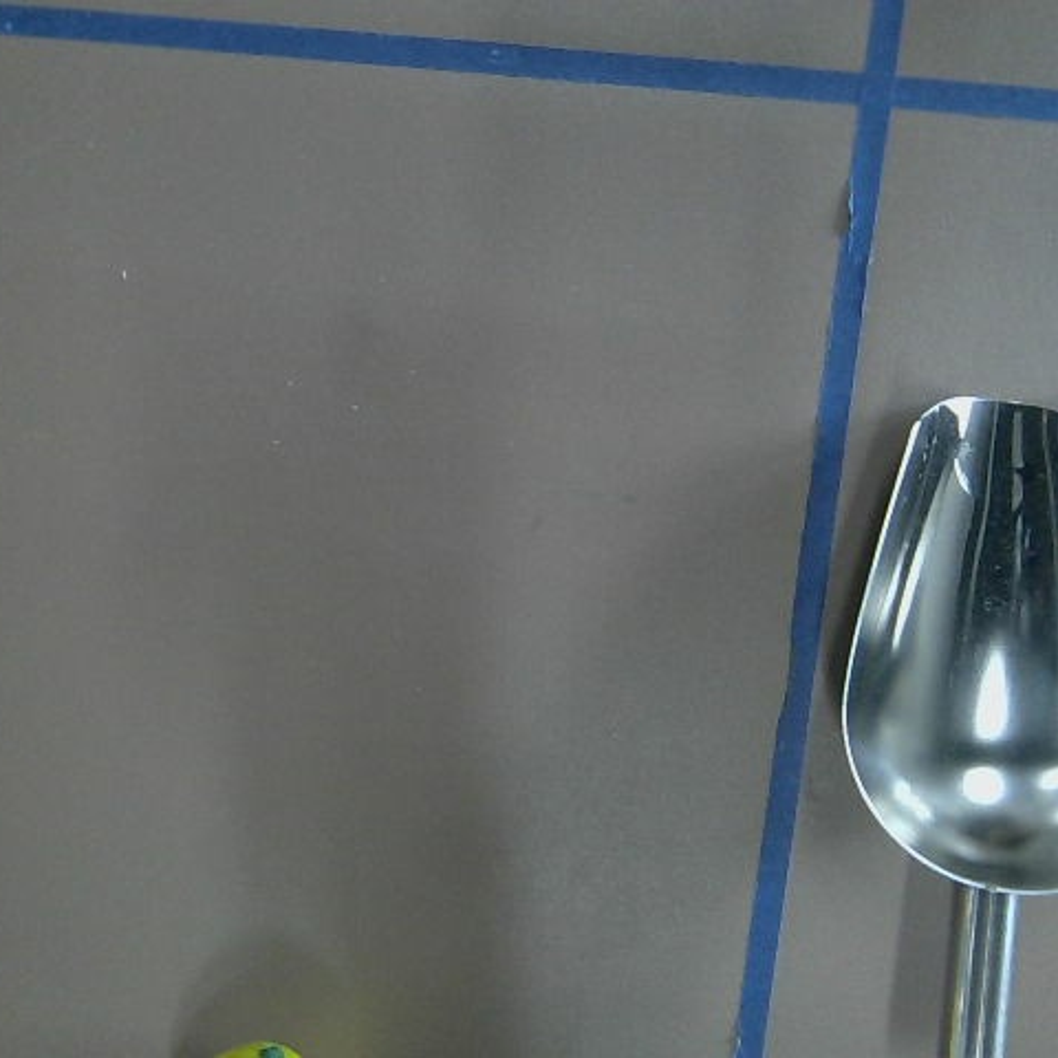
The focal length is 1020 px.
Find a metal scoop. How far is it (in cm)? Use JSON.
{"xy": [1012, 726], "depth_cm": 32.2}
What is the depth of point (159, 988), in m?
0.36
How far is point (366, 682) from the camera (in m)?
0.35
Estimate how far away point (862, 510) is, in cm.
33.3
